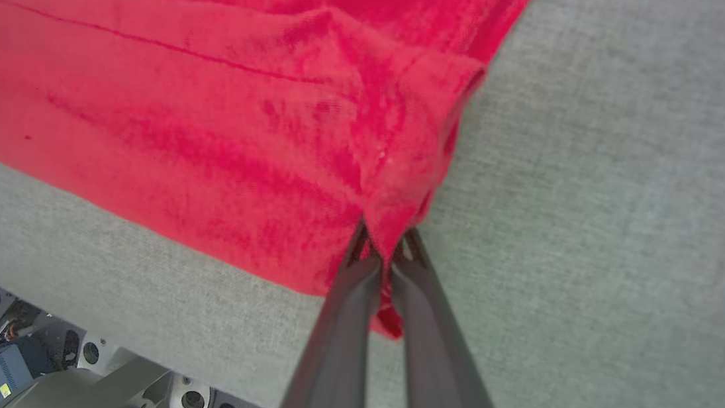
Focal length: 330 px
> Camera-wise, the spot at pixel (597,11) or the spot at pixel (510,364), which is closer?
spot at pixel (597,11)
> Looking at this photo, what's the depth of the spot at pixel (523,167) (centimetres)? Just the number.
9.3
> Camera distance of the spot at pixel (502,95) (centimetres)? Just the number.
9.1
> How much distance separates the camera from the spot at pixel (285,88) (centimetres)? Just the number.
9.8
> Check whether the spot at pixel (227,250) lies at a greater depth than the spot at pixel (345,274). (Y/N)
Y
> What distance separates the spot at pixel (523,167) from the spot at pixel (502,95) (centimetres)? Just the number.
2.2
